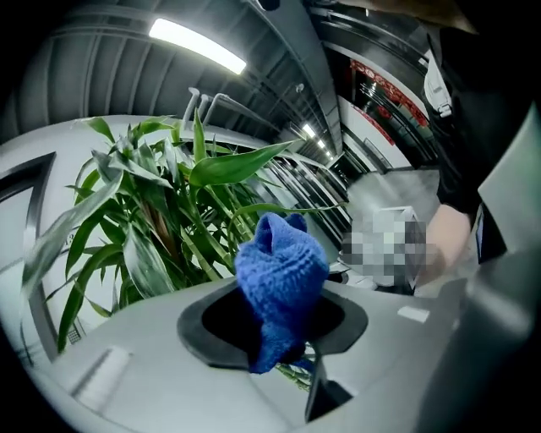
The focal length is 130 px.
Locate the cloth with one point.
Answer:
(281, 279)

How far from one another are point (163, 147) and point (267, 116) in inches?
118.21

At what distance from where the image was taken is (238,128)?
2286 mm

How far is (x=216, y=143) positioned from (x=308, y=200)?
5.536 feet

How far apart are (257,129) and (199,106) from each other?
1680mm

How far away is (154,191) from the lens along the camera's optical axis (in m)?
0.128

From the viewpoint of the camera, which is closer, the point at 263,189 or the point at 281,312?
the point at 281,312

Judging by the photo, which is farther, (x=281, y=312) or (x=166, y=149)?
(x=166, y=149)

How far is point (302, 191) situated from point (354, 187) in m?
3.132

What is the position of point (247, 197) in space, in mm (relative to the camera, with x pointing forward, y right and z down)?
(406, -71, -54)

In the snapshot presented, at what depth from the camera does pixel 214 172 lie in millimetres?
177

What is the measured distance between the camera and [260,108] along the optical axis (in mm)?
2127

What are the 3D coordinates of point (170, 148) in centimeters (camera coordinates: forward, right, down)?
(18.8, -18.5, -12.4)

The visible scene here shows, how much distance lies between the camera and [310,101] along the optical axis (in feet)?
8.394

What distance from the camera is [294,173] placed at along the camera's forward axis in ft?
9.590

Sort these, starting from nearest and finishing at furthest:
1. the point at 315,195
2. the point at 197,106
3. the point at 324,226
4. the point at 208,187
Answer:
the point at 208,187 → the point at 197,106 → the point at 324,226 → the point at 315,195

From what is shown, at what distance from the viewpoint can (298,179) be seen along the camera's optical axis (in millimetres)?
2851

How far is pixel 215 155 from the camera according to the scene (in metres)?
0.413
